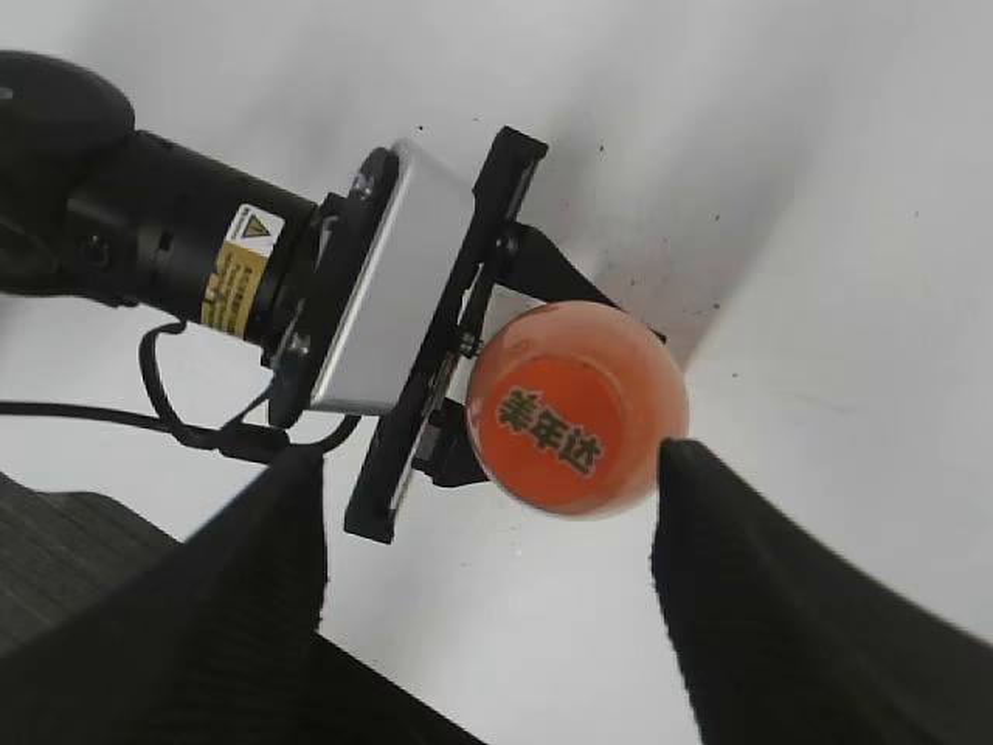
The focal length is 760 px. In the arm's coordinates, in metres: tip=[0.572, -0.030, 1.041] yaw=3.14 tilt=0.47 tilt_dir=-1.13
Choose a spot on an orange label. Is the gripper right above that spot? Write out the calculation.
Orange label: pixel (553, 415)
Spot straight below the gripper: (518, 474)
Offset right in the image ≈ 0.007 m
Offset up in the image ≈ 0.012 m
Image right, in the arm's axes = (cos(yaw), sin(yaw)) = (cos(3.14), sin(3.14)) = (-1.000, 0.002)
Image up, in the arm's axes = (-sin(yaw), cos(yaw)) = (-0.002, -1.000)
Move = offset right × image right + offset up × image up = 0.007 × (-1.000, 0.002) + 0.012 × (-0.002, -1.000) = (-0.007, -0.012) m
Target = tip + move = (0.572, -0.030) + (-0.007, -0.012) = (0.565, -0.042) m
Distance to move = √((-0.007)² + (-0.012)²) = 0.014 m
Lined up (within 0.02 m)? 0.014 < 0.02, so yes
